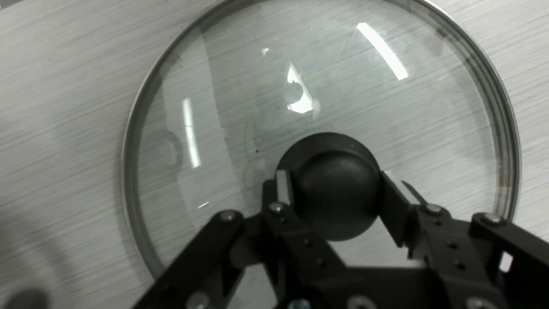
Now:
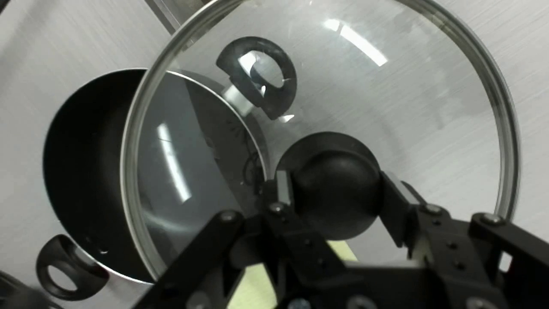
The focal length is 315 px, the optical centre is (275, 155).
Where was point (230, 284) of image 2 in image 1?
on the gripper
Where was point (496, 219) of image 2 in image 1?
on the gripper
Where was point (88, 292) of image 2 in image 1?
out of view
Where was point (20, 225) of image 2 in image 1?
out of view
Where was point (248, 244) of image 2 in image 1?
on the gripper
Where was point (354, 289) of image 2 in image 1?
on the gripper
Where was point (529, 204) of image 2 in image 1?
out of view
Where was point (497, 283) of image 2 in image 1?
on the gripper
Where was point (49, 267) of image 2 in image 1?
out of view
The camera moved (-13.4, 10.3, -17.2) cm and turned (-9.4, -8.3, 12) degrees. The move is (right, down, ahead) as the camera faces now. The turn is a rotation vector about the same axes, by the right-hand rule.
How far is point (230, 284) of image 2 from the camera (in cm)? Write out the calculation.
Same point in image 1: it moves with the camera, so can't triangulate
Depth by eye ≈ 11.3 cm
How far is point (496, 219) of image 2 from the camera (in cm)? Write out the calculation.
Same point in image 1: it moves with the camera, so can't triangulate
Depth by eye ≈ 11.7 cm
